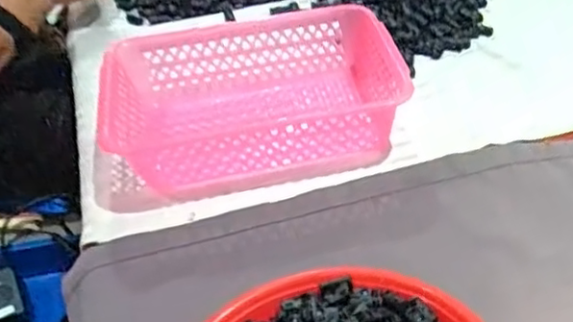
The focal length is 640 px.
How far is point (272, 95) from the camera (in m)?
0.674
